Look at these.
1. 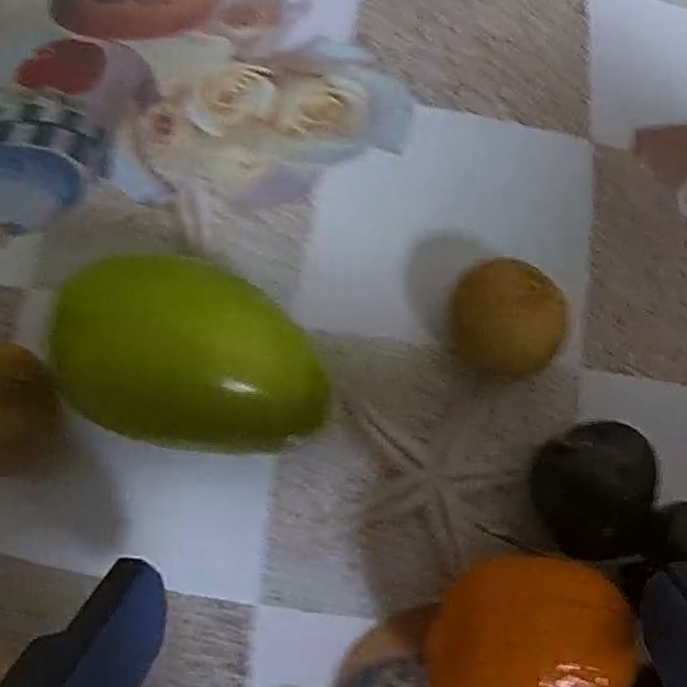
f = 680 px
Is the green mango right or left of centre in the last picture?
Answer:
Left.
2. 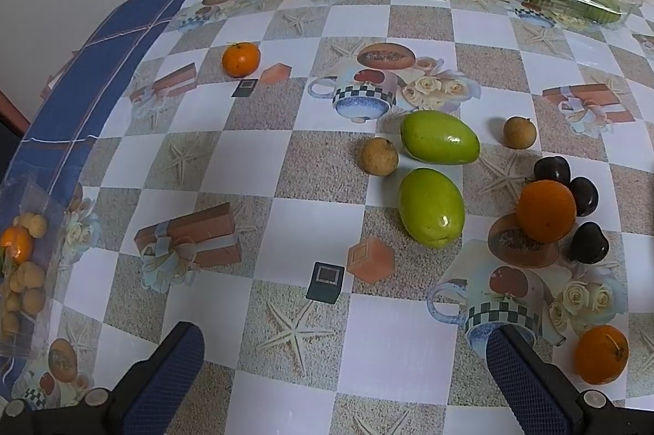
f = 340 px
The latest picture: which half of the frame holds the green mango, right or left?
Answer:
Right.
